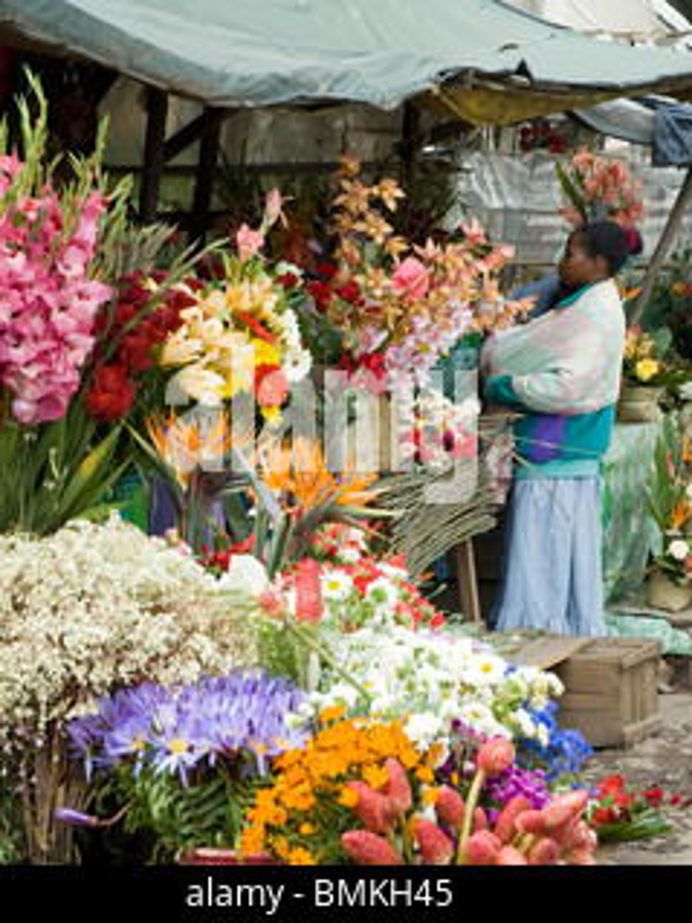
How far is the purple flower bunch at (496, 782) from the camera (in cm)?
379.3
